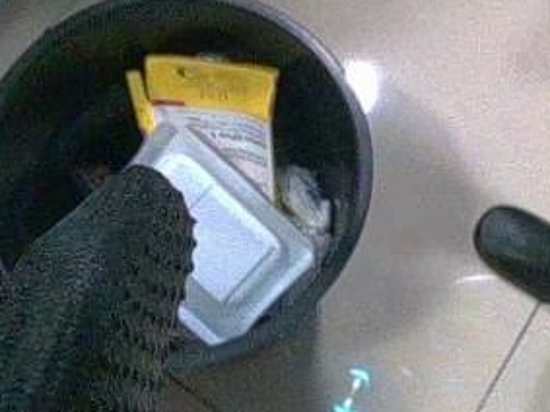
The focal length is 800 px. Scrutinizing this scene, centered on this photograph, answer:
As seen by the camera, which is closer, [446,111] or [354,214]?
[354,214]

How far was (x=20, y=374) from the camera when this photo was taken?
67mm

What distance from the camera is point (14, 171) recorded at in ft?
1.785

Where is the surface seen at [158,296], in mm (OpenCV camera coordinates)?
(-13, 10, 93)

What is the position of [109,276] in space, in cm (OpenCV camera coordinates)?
(-1.6, 0.7, 7.8)

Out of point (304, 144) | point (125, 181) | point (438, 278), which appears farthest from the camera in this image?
point (438, 278)

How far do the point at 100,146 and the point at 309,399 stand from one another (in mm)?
278

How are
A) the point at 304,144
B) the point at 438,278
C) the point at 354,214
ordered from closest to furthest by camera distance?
1. the point at 354,214
2. the point at 304,144
3. the point at 438,278

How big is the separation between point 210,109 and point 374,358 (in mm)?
268

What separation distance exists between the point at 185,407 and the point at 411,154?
309 mm

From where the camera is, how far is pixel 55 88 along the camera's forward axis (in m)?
0.567

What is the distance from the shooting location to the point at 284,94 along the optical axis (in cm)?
59.9

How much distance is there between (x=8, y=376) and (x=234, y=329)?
20.60 inches

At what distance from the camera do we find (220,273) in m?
0.580

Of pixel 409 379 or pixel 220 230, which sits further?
pixel 409 379

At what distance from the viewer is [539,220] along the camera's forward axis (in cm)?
73.4

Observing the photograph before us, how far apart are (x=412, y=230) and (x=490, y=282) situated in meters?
0.085

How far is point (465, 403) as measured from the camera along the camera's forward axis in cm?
69.8

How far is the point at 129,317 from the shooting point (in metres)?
0.082

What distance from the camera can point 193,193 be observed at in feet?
1.890

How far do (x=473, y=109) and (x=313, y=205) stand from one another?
0.244 m

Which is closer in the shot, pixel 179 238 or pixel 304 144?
pixel 179 238

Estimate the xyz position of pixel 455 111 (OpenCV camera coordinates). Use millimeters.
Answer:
(181, -94, 781)
